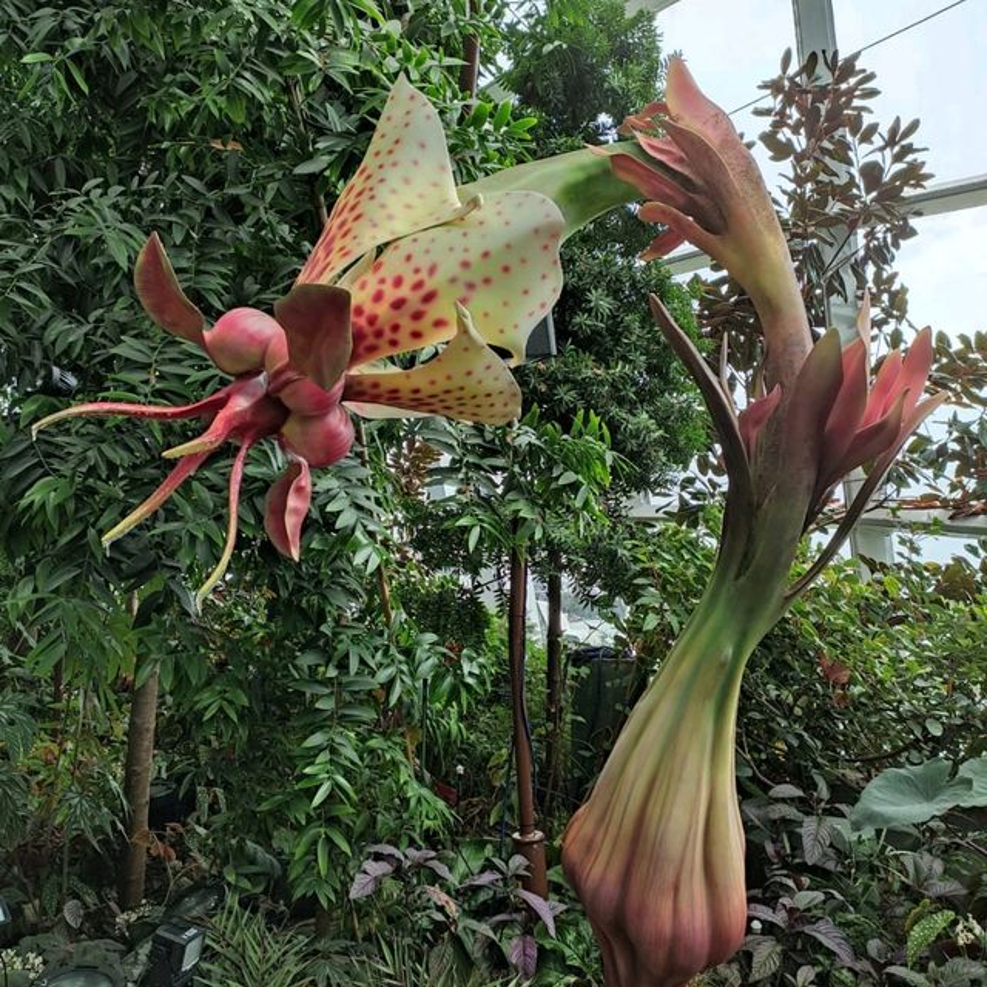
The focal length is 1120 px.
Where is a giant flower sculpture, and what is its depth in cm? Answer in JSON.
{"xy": [372, 315], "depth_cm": 249.2}
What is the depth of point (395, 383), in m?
2.555
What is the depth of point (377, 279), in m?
2.504
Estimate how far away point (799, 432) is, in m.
2.463
